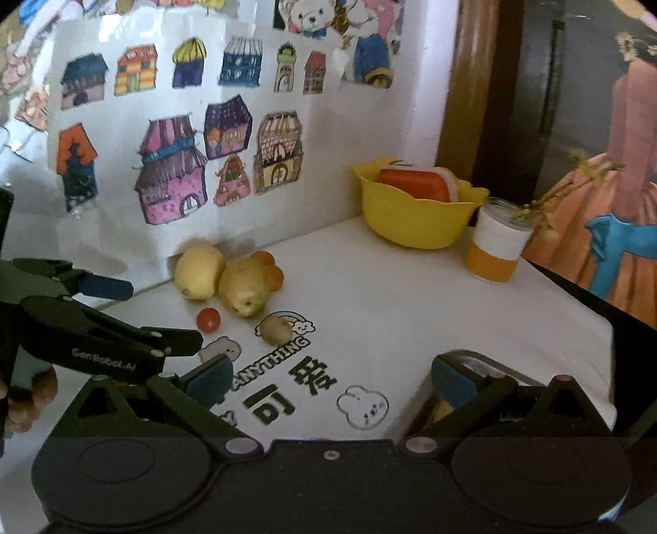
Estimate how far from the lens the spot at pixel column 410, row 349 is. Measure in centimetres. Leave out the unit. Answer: 29.1
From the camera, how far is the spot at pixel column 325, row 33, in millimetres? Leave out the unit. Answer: 306
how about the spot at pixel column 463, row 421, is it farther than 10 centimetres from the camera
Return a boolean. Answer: false
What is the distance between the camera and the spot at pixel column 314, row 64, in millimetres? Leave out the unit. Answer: 325
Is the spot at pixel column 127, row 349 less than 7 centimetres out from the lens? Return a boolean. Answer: false
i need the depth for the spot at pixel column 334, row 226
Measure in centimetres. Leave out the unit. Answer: 49.7
